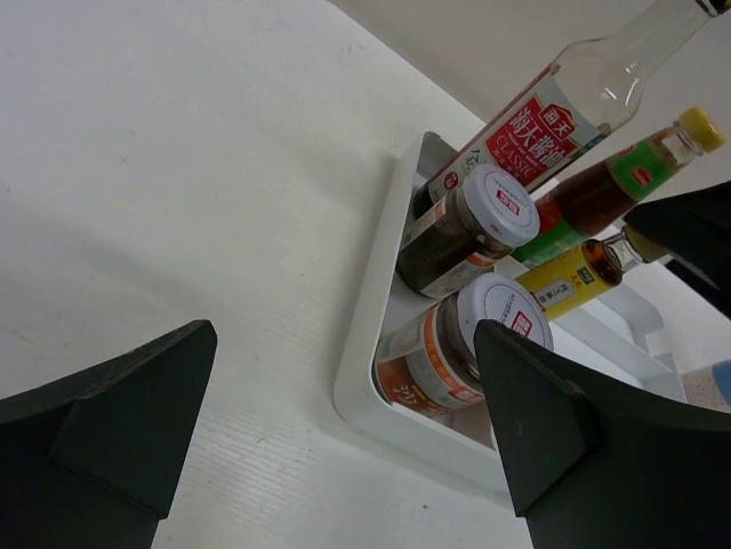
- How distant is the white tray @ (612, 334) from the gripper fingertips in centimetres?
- 38.8 centimeters
